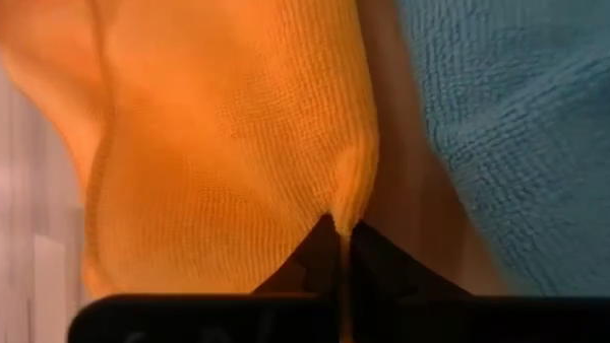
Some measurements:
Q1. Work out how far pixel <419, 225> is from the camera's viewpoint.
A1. 0.108 meters.

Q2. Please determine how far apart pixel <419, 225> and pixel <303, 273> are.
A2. 0.056 meters.

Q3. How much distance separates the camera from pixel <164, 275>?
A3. 0.138 meters.

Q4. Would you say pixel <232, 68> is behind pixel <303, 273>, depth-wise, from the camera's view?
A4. Yes.

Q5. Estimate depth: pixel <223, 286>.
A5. 0.129 meters.

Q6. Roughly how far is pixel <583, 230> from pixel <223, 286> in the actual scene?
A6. 0.116 meters.

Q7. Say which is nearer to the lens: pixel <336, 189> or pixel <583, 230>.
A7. Pixel <583, 230>.

